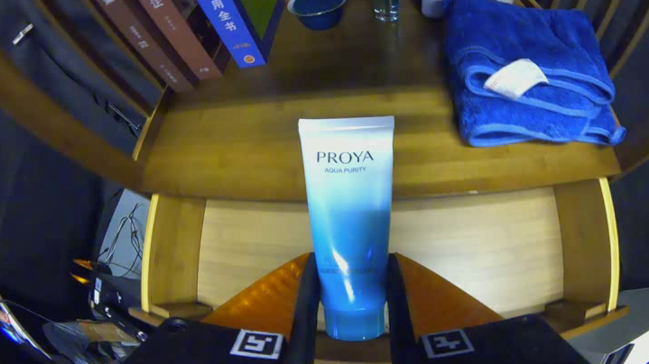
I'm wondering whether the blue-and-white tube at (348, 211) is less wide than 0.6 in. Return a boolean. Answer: false
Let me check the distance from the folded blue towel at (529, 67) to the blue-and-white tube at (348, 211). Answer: 7.9 in
